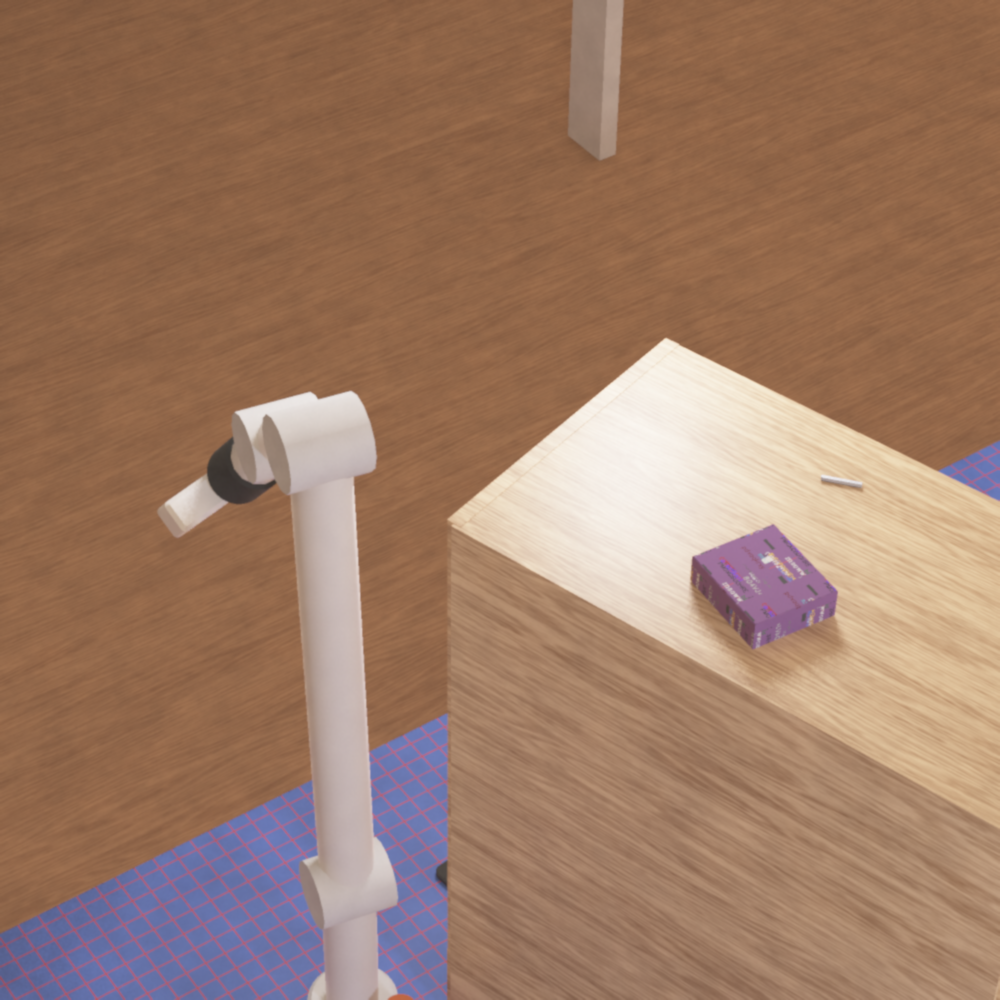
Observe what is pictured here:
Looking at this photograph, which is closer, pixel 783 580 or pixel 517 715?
pixel 783 580

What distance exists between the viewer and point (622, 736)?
2.04 metres

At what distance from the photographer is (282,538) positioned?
397.1 cm

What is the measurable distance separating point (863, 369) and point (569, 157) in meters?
0.76

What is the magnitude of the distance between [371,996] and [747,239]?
2.40 m

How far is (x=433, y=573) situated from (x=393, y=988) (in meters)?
1.51

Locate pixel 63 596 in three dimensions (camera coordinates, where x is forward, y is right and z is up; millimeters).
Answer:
(3871, -648, -143)

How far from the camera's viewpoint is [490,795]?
221.2 centimetres

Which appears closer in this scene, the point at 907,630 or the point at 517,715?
the point at 907,630

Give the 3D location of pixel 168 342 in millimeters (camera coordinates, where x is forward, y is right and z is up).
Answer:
(4320, -550, 261)

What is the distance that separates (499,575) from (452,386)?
222.6 cm

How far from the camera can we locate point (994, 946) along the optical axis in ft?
6.20

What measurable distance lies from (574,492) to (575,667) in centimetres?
14.1

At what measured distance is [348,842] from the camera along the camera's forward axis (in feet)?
7.41

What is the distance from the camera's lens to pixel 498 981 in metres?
2.37

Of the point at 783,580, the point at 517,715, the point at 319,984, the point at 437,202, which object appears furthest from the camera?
the point at 437,202

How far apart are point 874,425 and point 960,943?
233.3 centimetres

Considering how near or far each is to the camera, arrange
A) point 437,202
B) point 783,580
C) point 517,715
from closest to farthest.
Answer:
point 783,580 < point 517,715 < point 437,202

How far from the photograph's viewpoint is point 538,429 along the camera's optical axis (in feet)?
13.68

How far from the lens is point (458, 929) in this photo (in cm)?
236.6

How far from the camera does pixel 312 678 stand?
214.5 cm

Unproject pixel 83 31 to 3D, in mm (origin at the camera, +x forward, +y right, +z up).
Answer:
(5026, -803, 903)

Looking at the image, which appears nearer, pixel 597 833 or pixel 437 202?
pixel 597 833
